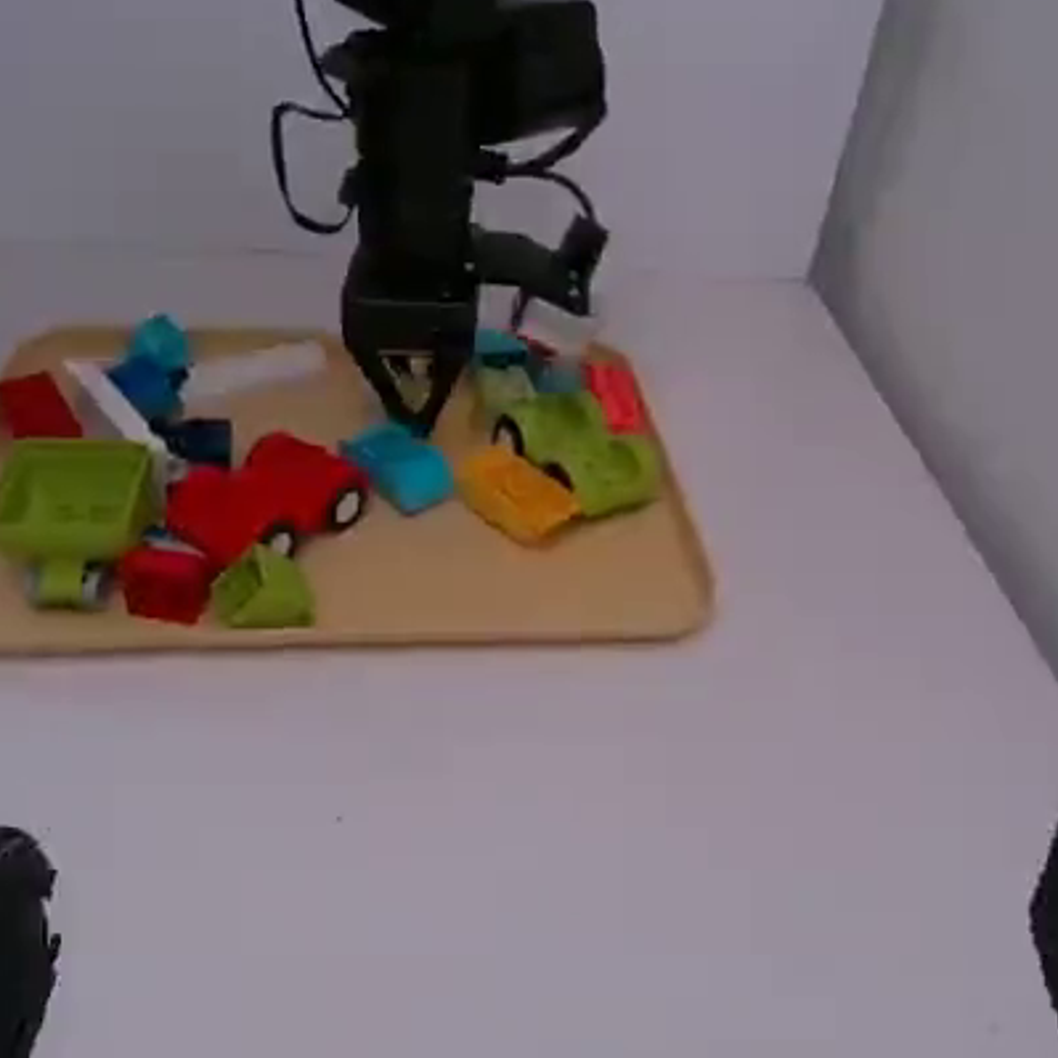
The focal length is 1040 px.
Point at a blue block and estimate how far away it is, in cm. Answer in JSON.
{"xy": [407, 468], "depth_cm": 55.1}
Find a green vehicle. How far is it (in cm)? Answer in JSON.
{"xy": [558, 433], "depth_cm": 58.5}
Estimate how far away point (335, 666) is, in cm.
46.8
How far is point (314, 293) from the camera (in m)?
0.736
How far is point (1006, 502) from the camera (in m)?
0.608
